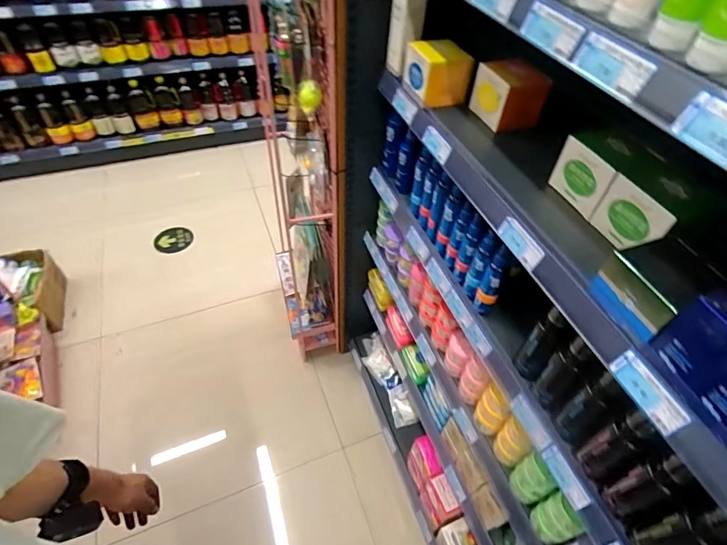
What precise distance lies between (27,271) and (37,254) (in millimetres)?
169

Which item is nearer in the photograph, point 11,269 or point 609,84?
point 609,84

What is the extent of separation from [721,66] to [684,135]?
0.193ft

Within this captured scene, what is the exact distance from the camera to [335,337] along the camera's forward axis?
179.0 cm

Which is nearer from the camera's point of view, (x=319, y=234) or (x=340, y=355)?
(x=319, y=234)

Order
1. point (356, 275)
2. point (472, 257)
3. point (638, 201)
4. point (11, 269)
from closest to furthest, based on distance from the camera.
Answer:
point (638, 201) → point (472, 257) → point (356, 275) → point (11, 269)

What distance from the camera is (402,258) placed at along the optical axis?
1089mm

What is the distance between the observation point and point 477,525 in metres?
1.086

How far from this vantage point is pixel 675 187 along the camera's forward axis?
49.0 cm

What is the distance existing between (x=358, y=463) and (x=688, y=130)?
153.0 centimetres

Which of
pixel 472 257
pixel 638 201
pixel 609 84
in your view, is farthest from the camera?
pixel 472 257

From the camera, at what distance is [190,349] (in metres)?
2.011

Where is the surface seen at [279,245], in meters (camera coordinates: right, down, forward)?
(-0.560, -0.190, 2.799)

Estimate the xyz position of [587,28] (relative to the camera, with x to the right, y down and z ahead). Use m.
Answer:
(0.224, -0.244, 0.393)

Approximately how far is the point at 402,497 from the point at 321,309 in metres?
0.743

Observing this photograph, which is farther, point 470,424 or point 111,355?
point 111,355

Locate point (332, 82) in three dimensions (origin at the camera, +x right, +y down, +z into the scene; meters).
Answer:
(-0.075, -0.462, 0.987)

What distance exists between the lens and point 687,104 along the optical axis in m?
0.321

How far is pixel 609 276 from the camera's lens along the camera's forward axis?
45.5 cm

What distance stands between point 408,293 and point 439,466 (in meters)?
0.508

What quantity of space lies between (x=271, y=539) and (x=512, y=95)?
1.506m

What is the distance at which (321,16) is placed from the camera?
92.1 cm

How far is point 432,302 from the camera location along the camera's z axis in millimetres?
977
